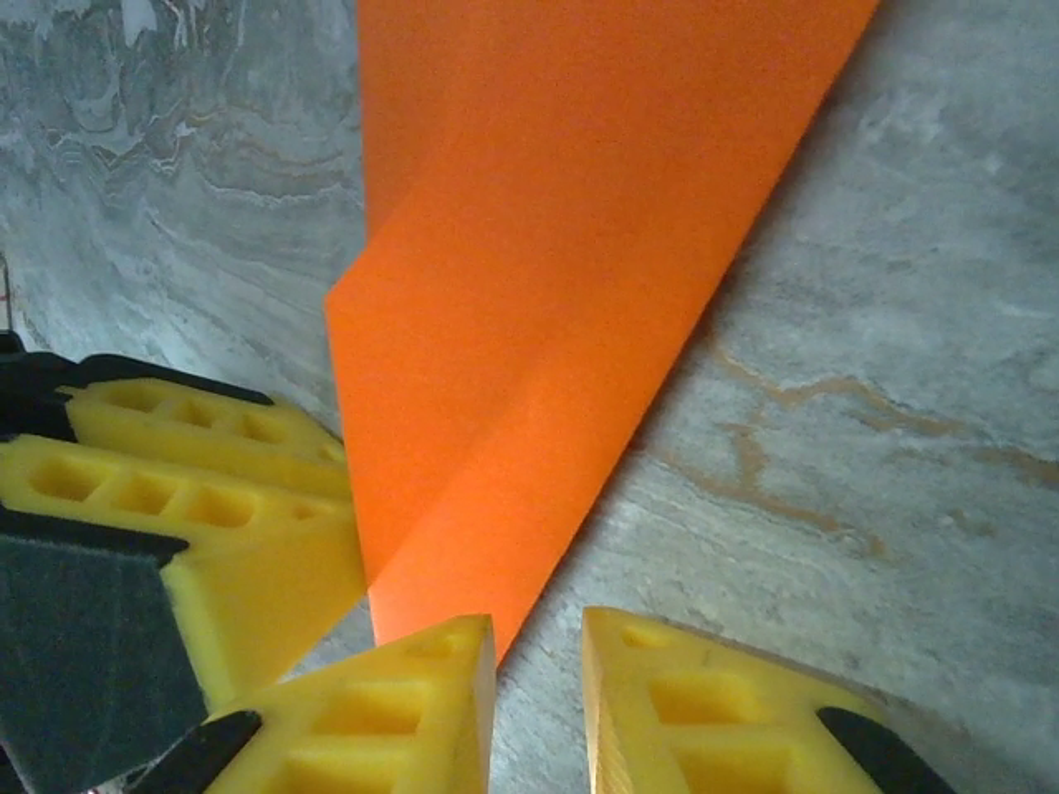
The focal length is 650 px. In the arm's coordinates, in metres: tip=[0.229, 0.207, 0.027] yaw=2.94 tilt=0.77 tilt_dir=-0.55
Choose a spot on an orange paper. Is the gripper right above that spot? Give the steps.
Orange paper: pixel (575, 157)
Where the gripper would land: (599, 602)
Gap right in the picture ≈ 0.001 m
Gap up in the picture ≈ 0.067 m
Picture right, in the arm's axes = (cos(yaw), sin(yaw)) = (cos(2.94), sin(2.94)) = (-0.980, 0.200)
Picture up, in the arm's axes = (-sin(yaw), cos(yaw)) = (-0.200, -0.980)
Move = gap right × picture right + gap up × picture up = 0.001 × (-0.980, 0.200) + 0.067 × (-0.200, -0.980) = (-0.014, -0.065) m
Goal = tip + move = (0.229, 0.207) + (-0.014, -0.065) = (0.215, 0.142) m
Distance to move = √((-0.014)² + (-0.065)²) = 0.066 m
Lined up (within 0.02 m)? 0.066 ≥ 0.02, so no
